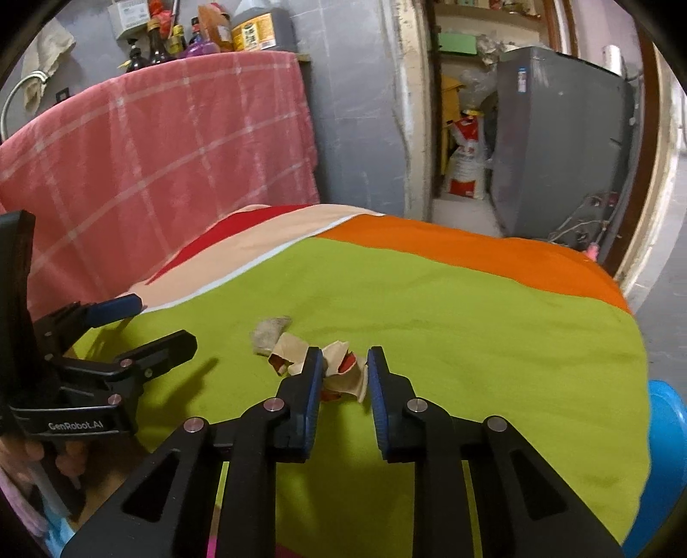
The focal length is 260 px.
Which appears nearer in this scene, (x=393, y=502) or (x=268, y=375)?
(x=393, y=502)

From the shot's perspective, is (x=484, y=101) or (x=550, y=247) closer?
(x=550, y=247)

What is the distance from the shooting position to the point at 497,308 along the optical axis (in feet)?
0.519

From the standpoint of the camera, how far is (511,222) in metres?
0.894

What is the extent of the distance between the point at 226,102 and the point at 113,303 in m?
0.314

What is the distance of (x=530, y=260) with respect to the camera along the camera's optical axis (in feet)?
0.617

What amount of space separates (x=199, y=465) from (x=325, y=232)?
224 mm

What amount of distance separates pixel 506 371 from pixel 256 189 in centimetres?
42.6

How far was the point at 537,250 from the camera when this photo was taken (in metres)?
0.198

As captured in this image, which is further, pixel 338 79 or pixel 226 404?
pixel 338 79

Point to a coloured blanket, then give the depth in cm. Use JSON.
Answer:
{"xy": [472, 321], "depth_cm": 15.5}

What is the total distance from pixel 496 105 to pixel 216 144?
54.59 inches

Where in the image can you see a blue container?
[664,463]

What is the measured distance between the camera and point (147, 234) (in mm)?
251

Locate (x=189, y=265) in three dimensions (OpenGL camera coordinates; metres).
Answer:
(-0.151, 0.021, -0.234)

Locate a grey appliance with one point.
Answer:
(557, 141)

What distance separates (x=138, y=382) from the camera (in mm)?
92

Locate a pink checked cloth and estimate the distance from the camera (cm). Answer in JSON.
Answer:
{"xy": [150, 163], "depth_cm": 22.4}

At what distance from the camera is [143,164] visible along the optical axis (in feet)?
0.706

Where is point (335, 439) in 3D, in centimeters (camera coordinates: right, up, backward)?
(-0.2, -7.8, -11.8)

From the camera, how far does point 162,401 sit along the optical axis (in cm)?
13.1
